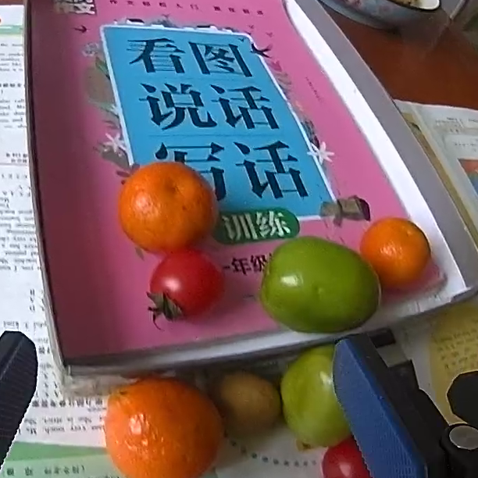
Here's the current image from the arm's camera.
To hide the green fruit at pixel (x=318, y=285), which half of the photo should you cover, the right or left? right
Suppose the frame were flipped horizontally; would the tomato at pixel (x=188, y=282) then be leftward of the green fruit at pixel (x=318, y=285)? no
